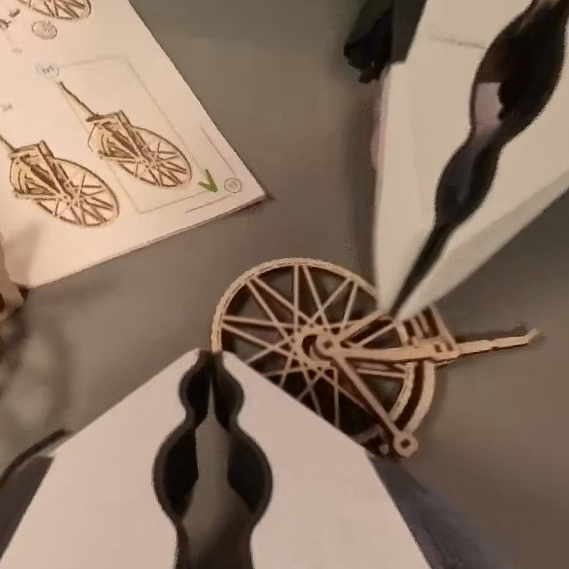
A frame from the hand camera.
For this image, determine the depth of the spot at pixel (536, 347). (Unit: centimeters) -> 21.1 cm
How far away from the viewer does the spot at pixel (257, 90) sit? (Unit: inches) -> 9.3 in
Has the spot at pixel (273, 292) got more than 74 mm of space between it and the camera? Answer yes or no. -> yes
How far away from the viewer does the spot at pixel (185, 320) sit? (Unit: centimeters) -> 17.0 cm
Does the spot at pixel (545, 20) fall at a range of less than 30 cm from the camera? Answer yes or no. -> yes
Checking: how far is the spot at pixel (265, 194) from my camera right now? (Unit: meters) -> 0.208 m
